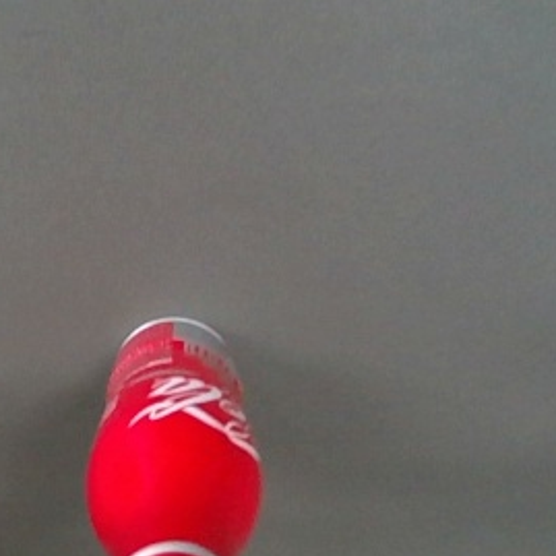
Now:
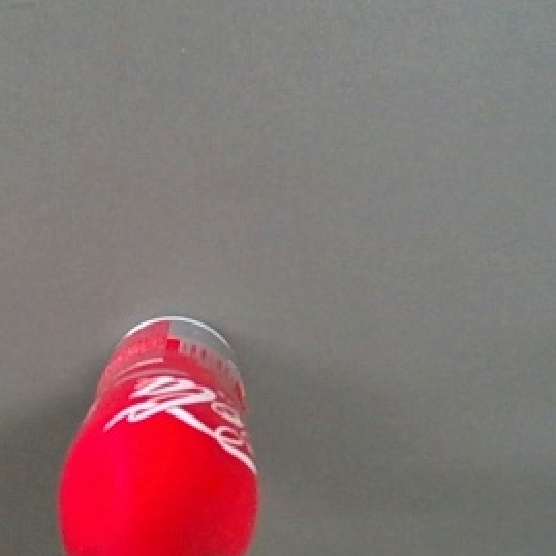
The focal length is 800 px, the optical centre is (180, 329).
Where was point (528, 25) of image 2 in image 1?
[502, 51]
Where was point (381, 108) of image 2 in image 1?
[366, 127]
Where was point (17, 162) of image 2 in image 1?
[31, 176]
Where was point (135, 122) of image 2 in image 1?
[139, 140]
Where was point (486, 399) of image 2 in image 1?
[462, 395]
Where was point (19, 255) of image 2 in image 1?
[33, 261]
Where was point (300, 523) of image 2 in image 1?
[290, 507]
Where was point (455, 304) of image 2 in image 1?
[433, 308]
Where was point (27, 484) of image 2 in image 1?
[39, 470]
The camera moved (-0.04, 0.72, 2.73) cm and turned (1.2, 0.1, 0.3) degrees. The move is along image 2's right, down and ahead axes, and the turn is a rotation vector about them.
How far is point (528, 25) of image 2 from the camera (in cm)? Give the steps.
Same point in image 1: (502, 51)
Lens distortion: small
Without the rotation = (502, 51) rotated by (-1.2, -0.1, -0.3) degrees = (497, 68)
Disparity in y = 68 − 25 = 43 px
Pixels from centre = 68 − 329 = -261 px
Depth = (focal length × move down − pixels from centre × move ahead) ÷ disparity = (800 × 0.72 − (-261) × 2.73) ÷ 43 = (576 − (-712.53)) ÷ 43 = 1288.53 ÷ 43 = 30.0 cm
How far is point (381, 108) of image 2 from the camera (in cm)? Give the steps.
Same point in image 1: (366, 127)
Lens distortion: small
Without the rotation = (366, 127) rotated by (-1.2, -0.1, -0.3) degrees = (363, 144)
Disparity in y = 144 − 108 = 36 px
Pixels from centre = 144 − 329 = -185 px
Depth = (focal length × move down − pixels from centre × move ahead) ÷ disparity = (800 × 0.72 − (-185) × 2.73) ÷ 36 = (576 − (-505.05)) ÷ 36 = 1081.05 ÷ 36 = 30.0 cm
